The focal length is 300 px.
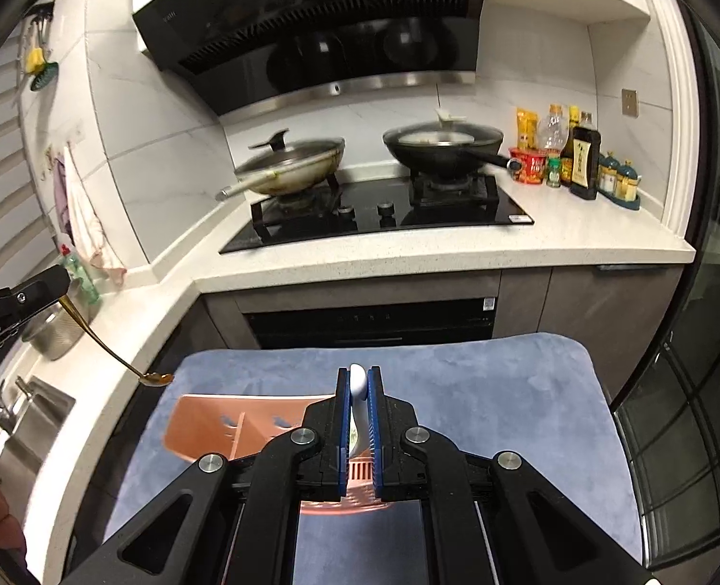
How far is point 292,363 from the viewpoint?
17.28 inches

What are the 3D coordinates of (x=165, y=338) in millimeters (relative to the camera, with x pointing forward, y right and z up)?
(515, -404, -91)

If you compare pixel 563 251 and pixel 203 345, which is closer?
pixel 563 251

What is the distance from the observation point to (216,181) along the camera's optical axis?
92.9cm

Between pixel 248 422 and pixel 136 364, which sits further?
pixel 136 364

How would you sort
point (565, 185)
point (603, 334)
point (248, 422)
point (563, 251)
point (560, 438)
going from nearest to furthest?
1. point (248, 422)
2. point (560, 438)
3. point (563, 251)
4. point (603, 334)
5. point (565, 185)

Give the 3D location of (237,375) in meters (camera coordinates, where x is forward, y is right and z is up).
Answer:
(0.436, -0.198, -0.133)

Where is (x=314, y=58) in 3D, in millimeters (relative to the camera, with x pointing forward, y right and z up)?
(683, -134, 710)

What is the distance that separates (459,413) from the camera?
32.7cm

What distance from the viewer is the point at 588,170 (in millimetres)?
614

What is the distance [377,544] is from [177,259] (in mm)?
808

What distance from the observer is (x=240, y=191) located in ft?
1.738

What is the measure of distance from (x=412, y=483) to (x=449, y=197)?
0.742 metres

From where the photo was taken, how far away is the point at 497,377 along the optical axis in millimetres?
355

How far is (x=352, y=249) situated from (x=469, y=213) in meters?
0.288

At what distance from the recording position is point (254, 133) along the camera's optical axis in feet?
3.142

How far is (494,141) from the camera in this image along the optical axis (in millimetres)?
596

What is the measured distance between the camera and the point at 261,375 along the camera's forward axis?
42.7cm

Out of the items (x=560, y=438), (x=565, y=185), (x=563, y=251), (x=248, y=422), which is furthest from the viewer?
(x=565, y=185)

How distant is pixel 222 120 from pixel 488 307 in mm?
1060

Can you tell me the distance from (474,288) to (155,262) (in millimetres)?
771

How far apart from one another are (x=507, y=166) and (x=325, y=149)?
1.548 ft

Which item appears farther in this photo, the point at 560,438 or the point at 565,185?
the point at 565,185
